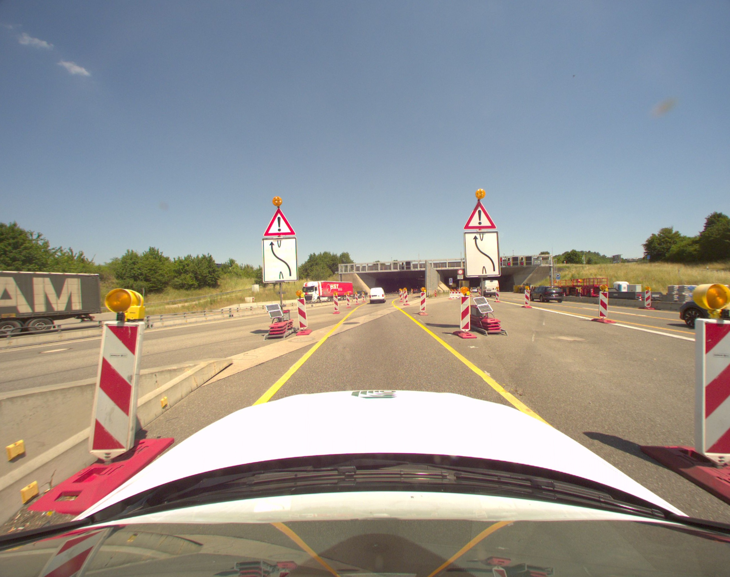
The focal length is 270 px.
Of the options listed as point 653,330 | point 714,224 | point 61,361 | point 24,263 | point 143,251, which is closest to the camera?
point 61,361

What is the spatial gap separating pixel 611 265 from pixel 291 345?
8207 centimetres

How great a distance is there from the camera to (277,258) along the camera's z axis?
9978 millimetres

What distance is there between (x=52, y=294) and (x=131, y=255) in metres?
34.6

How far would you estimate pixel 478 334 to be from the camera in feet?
28.5

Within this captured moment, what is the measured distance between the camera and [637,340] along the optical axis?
7.43 m

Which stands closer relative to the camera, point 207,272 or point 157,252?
point 157,252

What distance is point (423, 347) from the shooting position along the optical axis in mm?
6823

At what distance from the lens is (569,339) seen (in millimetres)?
7797

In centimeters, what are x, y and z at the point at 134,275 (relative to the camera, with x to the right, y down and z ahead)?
(-3937, -183, 4556)

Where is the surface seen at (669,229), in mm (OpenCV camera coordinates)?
(75472, -14239, 68921)

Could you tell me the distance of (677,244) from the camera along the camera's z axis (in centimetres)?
6592

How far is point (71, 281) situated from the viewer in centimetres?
1920

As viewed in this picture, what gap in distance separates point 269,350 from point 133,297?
5157 centimetres

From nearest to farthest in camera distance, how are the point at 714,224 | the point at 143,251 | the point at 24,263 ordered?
the point at 24,263
the point at 143,251
the point at 714,224

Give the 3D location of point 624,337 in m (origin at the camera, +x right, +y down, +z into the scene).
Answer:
(7.34, 1.42, 7.87)

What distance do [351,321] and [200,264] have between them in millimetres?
58613

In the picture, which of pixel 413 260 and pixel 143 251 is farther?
pixel 413 260

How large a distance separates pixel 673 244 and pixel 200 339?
325ft

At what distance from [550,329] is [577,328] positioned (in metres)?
1.00

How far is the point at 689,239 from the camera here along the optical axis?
65.0 m

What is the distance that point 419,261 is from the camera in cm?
7341

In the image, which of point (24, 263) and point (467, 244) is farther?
point (24, 263)
